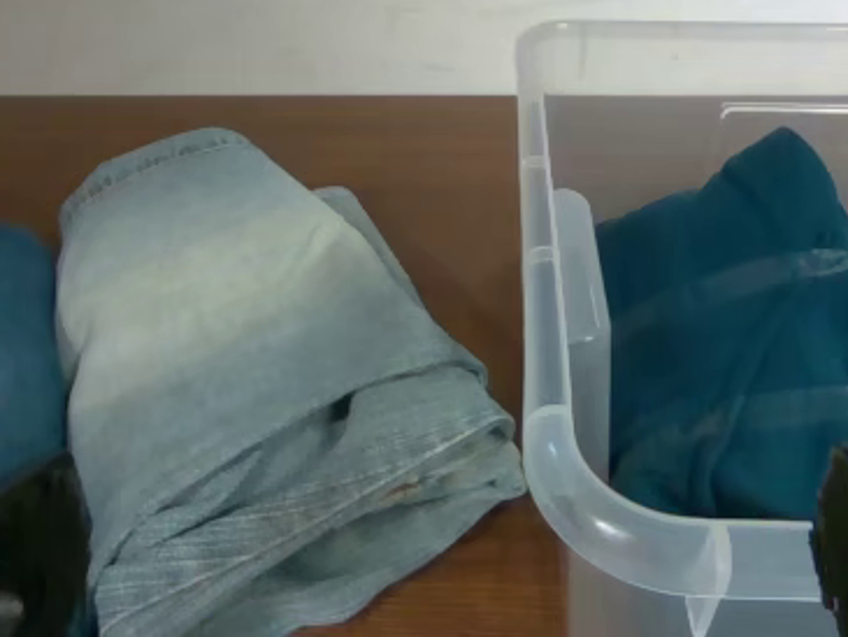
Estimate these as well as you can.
Q1. What is the Euclidean distance from the gripper fingertips to the light jeans located at (293, 428)? (Unit: cm) Digits only.
A1. 17.8

